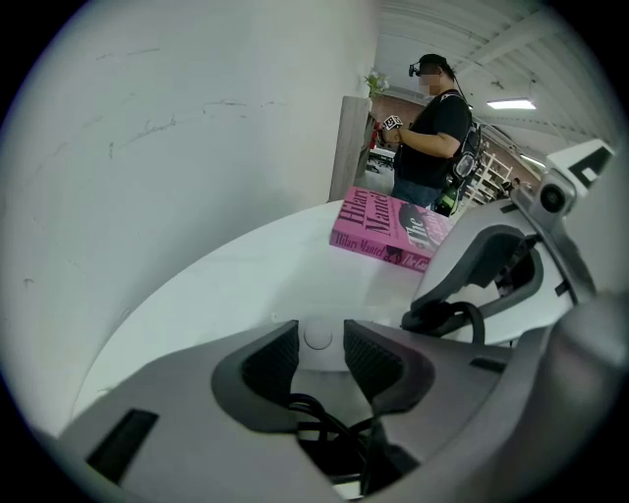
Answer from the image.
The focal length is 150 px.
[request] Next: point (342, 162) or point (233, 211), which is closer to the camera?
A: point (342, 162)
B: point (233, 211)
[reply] B
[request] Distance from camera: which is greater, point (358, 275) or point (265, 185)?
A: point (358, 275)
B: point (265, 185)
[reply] B
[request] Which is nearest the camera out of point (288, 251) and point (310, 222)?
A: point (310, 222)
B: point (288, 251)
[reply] B
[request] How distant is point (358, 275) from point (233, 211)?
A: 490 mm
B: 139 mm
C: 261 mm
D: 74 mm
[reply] C
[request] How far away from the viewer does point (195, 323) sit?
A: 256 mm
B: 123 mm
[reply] B
